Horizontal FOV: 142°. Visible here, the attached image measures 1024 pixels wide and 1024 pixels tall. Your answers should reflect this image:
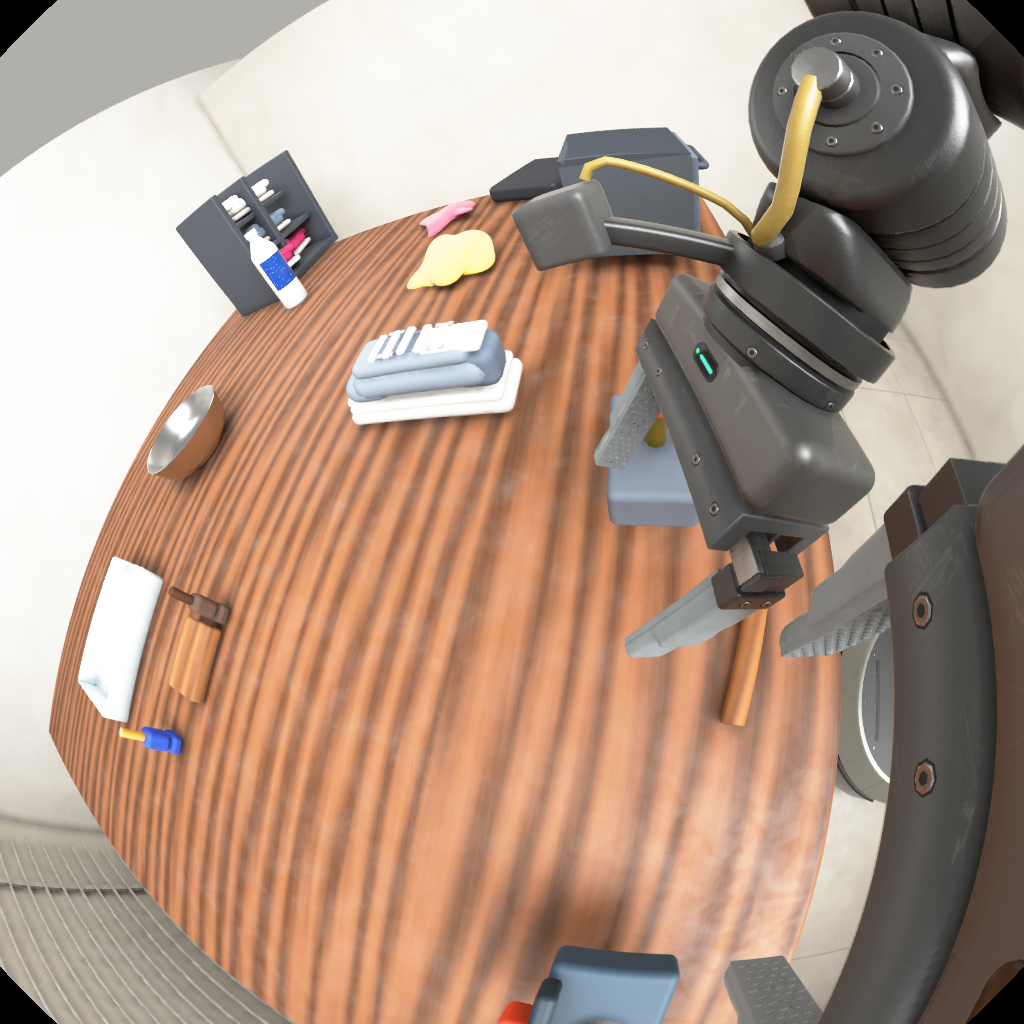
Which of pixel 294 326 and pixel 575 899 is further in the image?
pixel 294 326

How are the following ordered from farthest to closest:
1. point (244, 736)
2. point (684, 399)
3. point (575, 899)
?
1. point (244, 736)
2. point (575, 899)
3. point (684, 399)

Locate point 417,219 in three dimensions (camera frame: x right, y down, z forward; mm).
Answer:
(-336, -1038, 1184)

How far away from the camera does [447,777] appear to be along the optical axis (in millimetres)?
365

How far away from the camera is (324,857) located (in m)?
0.34

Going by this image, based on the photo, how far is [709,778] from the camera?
11.86 inches

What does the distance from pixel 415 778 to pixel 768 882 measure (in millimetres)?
385

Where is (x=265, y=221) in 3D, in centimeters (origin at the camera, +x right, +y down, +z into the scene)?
(-89.5, -105.5, 104.7)

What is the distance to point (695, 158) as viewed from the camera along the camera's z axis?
0.45 metres

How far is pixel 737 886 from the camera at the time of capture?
23.4 centimetres

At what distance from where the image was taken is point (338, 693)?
440 mm

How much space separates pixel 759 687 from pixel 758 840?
0.522 feet

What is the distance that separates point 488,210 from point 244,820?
1555 mm

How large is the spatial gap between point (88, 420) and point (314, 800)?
177.7cm

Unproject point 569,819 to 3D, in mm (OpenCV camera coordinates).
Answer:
(55, 295, 317)

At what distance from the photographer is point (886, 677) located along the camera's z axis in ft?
1.98

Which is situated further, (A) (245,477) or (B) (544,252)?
(A) (245,477)

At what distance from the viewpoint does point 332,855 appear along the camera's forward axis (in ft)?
1.10

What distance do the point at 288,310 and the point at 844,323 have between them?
142.3 cm

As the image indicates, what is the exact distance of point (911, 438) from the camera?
41.60 inches

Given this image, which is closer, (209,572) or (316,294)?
(209,572)

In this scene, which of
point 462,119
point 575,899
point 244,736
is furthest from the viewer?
point 462,119

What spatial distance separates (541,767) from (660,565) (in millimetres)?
242
